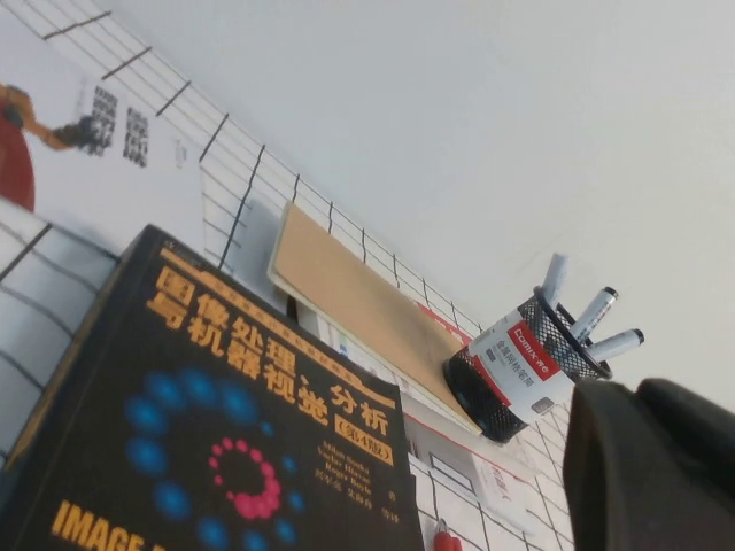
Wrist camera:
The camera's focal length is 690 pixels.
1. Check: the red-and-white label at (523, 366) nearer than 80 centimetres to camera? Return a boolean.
True
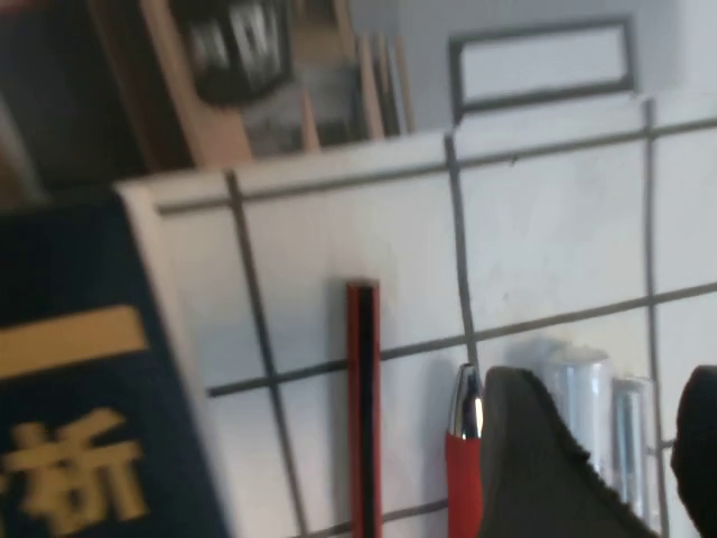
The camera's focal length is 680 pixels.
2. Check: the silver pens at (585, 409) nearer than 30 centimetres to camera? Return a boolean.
True
